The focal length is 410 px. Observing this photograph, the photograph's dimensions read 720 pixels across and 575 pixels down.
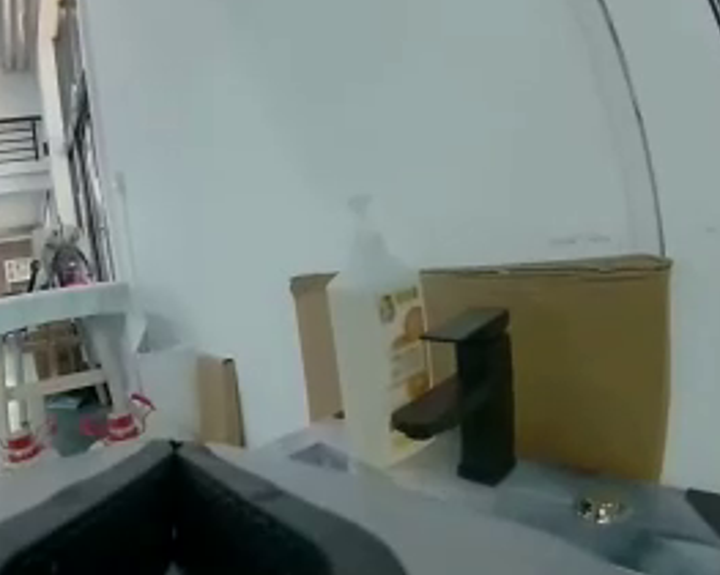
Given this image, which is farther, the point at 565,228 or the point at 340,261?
the point at 340,261

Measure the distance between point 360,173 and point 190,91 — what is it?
67.7cm

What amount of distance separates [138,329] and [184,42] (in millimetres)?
909

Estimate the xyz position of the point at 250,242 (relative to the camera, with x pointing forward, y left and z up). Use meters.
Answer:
(0.928, 0.243, 0.103)

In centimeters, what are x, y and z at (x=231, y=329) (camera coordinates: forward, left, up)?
(108.3, 33.6, -11.9)

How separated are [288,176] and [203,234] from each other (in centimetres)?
45.2

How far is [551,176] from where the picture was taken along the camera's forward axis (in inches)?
18.29

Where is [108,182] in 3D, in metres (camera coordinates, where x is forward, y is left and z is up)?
(1.900, 1.321, 0.576)

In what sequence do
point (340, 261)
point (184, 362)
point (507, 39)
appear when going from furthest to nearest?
point (184, 362)
point (340, 261)
point (507, 39)

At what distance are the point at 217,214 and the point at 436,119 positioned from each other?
0.673m

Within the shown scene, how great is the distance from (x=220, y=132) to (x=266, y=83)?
232mm

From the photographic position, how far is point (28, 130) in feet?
13.379

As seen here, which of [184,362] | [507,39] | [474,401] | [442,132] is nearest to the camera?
[474,401]

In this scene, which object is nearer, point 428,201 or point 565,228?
point 565,228

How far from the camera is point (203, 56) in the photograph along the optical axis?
916 millimetres

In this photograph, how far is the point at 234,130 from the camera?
889 mm

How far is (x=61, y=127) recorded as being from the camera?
13.232ft

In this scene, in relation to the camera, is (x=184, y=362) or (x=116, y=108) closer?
(x=184, y=362)

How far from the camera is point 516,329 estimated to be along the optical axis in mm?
491

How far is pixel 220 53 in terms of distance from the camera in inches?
33.83

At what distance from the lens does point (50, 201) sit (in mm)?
4253

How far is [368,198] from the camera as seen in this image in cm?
48.8

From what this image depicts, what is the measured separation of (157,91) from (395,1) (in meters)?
1.015
